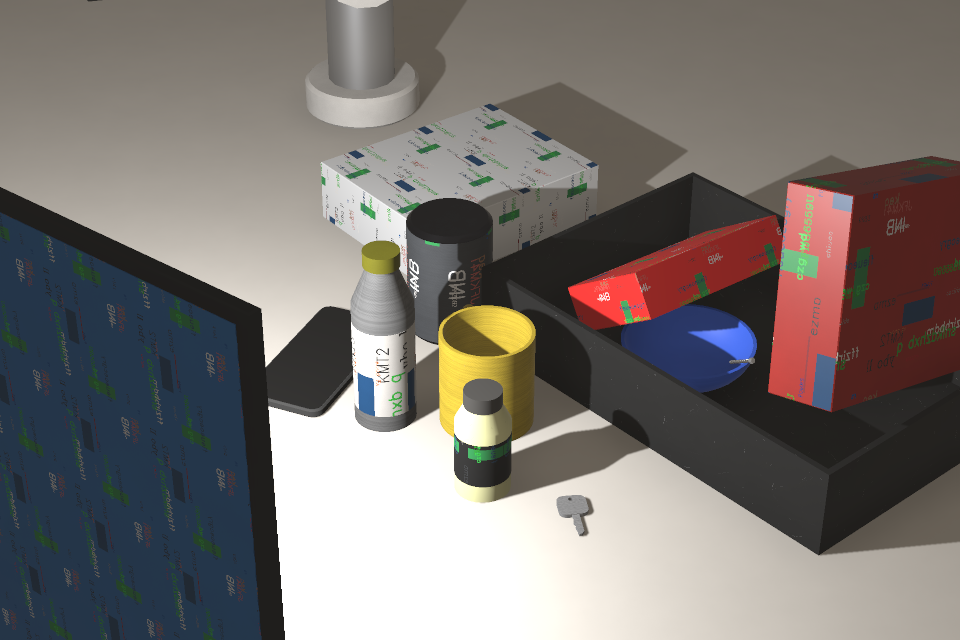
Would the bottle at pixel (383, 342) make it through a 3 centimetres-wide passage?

No.

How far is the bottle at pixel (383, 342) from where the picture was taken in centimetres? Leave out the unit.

145

